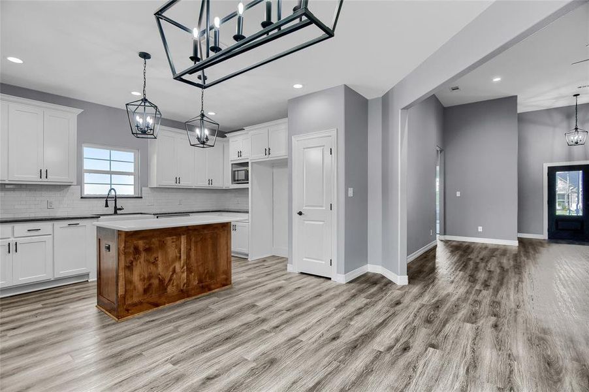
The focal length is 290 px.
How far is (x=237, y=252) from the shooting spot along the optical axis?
19.4 feet

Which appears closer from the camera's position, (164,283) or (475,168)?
(164,283)

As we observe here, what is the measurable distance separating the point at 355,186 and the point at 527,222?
6023 mm

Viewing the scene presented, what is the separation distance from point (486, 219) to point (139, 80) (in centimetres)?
752

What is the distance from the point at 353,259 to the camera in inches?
171

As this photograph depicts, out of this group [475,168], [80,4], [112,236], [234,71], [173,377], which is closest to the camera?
[173,377]

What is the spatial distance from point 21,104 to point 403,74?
201 inches

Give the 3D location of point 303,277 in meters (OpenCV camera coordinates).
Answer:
(0.14, 1.22, 4.35)

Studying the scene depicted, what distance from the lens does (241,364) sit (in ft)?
7.05

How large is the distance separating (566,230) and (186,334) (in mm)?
8906

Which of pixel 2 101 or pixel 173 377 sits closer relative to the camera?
pixel 173 377

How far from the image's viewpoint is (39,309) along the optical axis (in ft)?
10.6

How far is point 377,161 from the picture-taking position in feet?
15.0

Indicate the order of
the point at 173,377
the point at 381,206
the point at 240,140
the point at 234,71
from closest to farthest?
the point at 173,377 < the point at 234,71 < the point at 381,206 < the point at 240,140

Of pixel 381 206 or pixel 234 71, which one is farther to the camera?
pixel 381 206

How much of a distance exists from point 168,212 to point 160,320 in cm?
336

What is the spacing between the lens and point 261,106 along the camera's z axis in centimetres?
520

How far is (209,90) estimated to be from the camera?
4.36 metres

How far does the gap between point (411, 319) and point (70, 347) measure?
3.03 meters

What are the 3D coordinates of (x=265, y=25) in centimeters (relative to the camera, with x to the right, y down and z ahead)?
(-14, -83, 142)

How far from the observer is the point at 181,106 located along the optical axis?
17.0 feet

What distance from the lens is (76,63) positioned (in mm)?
3465

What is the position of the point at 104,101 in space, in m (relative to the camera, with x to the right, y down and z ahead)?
(-3.17, -1.57, 4.86)
